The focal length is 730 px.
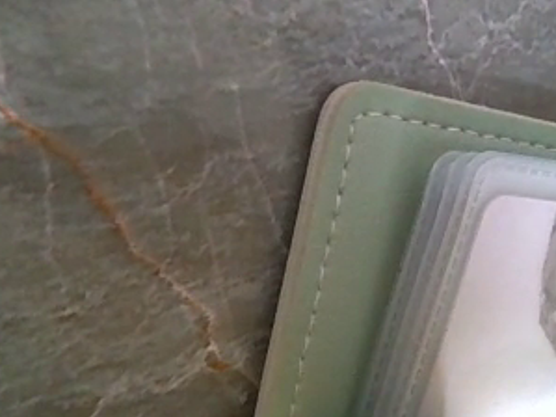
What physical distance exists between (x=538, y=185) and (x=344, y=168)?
0.025 metres

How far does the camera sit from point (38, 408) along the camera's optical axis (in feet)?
0.274

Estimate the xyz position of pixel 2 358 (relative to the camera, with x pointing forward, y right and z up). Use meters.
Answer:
(0.080, -0.028, -0.015)

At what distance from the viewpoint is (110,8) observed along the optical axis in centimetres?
7.2

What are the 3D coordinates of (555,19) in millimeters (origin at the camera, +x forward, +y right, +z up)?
(93, 37, 25)

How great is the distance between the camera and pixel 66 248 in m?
0.079

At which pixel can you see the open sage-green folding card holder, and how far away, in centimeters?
(335, 280), 8.7 centimeters

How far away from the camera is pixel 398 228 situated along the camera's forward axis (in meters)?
0.088

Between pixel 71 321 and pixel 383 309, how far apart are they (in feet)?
0.119

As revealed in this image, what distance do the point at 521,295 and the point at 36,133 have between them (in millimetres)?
60

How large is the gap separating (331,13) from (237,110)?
0.049ft

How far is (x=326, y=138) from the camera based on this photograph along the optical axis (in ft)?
0.273

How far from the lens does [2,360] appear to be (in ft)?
0.263

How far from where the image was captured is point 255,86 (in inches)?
3.16

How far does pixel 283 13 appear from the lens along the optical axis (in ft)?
0.258
